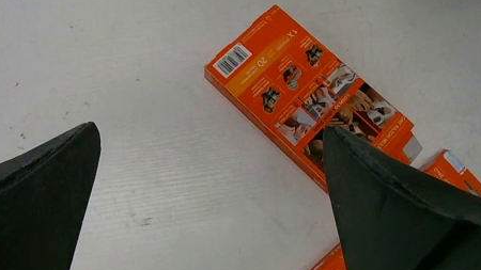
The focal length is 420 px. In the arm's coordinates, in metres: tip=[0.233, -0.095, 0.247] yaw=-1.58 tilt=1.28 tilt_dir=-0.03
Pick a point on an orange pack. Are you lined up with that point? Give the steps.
Orange pack: at (277, 73)
Spot straight below the gripper: (201, 206)
Error right in the image ≈ 0.065 m
Error up in the image ≈ 0.117 m
Image right, in the arm's axes = (cos(yaw), sin(yaw)) = (cos(-1.58), sin(-1.58)) = (-0.009, -1.000)
Image up, in the arm's axes = (-sin(yaw), cos(yaw)) = (1.000, -0.009)
Move = error right × image right + error up × image up = 0.065 × (-0.009, -1.000) + 0.117 × (1.000, -0.009) = (0.116, -0.066) m
New position = tip + move = (0.233, -0.095) + (0.116, -0.066) = (0.349, -0.161) m
Distance to move = √(0.116² + (-0.066)²) = 0.133 m
Lined up (within 0.02 m)? 0.133 ≥ 0.02, so no
